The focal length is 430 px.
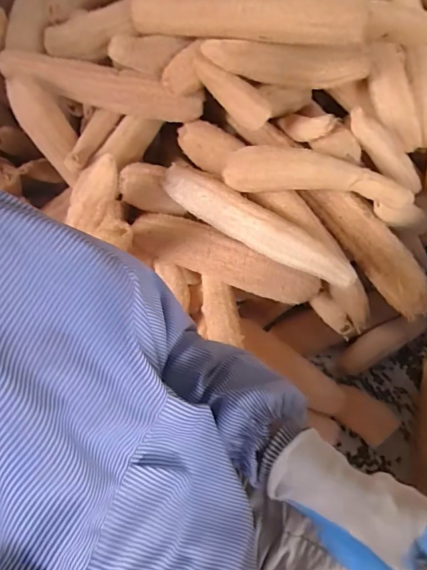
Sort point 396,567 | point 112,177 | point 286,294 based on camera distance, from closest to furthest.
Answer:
point 396,567, point 112,177, point 286,294

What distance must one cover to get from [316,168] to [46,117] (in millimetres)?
533

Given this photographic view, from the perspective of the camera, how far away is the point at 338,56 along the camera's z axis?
31.97 inches

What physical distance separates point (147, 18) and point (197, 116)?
0.198 meters

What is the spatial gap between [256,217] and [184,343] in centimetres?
38.6

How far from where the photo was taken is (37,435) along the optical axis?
0.700 feet

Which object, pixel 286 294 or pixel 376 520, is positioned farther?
pixel 286 294

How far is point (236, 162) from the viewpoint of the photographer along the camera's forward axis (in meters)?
0.742

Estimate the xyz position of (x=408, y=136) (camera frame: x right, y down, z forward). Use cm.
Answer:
(43.1, -32.7, 93.2)

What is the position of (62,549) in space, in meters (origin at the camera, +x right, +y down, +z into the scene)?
(-0.077, 0.134, 0.220)

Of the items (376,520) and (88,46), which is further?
(88,46)

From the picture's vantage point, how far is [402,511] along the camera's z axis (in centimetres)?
28.7

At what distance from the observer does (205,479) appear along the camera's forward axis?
33.3 cm

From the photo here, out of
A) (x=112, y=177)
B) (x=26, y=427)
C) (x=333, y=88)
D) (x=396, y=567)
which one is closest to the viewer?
(x=26, y=427)

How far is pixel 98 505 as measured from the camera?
23.4 cm

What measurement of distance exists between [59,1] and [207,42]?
495 mm

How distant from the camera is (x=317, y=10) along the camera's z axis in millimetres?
651

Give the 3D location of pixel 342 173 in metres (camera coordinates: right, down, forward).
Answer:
(0.225, -0.193, 0.737)

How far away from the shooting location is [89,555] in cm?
23.0

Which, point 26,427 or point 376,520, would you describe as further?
point 376,520

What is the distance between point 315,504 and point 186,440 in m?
0.101

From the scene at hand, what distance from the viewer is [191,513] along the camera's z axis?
0.314 m

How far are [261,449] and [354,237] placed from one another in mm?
590
